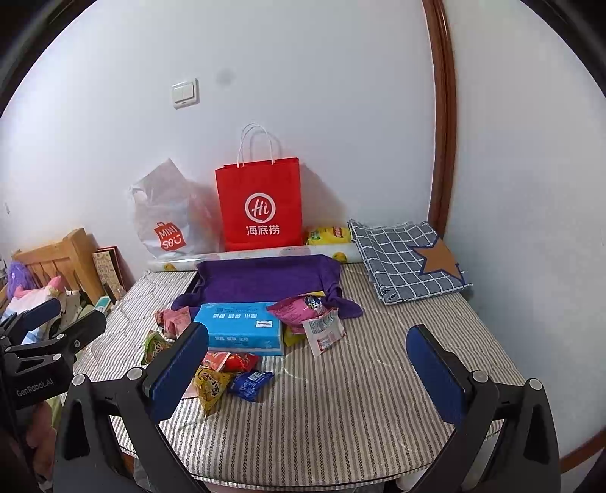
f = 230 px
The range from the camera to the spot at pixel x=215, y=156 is 25 in.
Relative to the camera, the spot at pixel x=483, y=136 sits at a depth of 17 in.
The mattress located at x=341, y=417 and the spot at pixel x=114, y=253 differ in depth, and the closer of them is the mattress located at x=341, y=417.
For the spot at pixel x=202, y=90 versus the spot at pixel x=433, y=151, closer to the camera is the spot at pixel x=202, y=90.
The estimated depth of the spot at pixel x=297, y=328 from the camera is 15 in.
